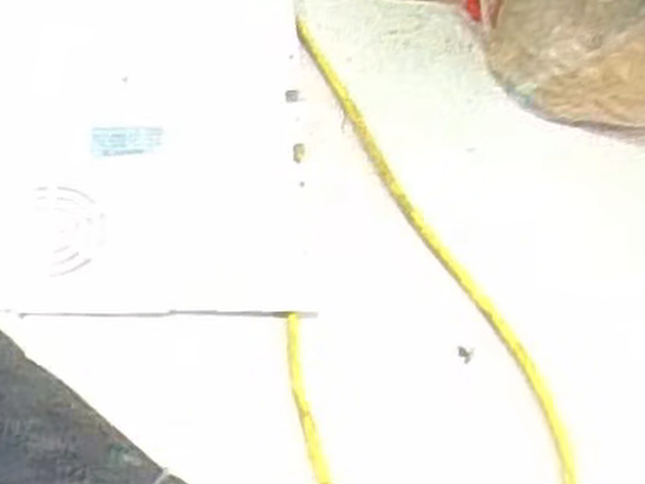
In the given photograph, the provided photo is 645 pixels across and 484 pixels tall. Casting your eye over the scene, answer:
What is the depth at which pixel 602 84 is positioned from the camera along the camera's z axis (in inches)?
36.33

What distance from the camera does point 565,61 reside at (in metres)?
0.930

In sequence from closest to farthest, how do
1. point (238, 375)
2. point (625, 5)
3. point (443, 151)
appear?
1. point (238, 375)
2. point (625, 5)
3. point (443, 151)

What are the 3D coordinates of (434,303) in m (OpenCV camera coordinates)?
(0.087, 0.048, 0.834)

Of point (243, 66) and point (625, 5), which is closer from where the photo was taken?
point (625, 5)

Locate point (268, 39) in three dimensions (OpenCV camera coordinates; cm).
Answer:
(-5.2, -20.2, 100.2)

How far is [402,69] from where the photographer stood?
103.0 centimetres

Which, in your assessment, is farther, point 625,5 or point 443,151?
point 443,151

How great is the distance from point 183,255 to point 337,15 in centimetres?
35.1

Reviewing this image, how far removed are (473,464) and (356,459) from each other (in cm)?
8.3

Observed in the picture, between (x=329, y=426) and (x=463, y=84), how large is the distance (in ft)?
1.264

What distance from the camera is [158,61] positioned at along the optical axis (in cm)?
98.4

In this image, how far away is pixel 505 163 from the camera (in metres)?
0.950

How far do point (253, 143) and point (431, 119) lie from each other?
0.607ft

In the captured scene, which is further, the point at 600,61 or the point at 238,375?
the point at 600,61

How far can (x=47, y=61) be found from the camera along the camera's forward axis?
1.041 m

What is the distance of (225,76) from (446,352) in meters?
0.339

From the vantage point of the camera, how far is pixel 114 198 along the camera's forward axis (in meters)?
0.896

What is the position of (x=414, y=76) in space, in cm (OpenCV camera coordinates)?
(9.1, -16.5, 102.2)

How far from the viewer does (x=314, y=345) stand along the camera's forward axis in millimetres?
820

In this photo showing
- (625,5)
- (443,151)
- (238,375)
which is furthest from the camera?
(443,151)

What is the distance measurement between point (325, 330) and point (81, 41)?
44.1 cm

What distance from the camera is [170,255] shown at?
0.855 metres
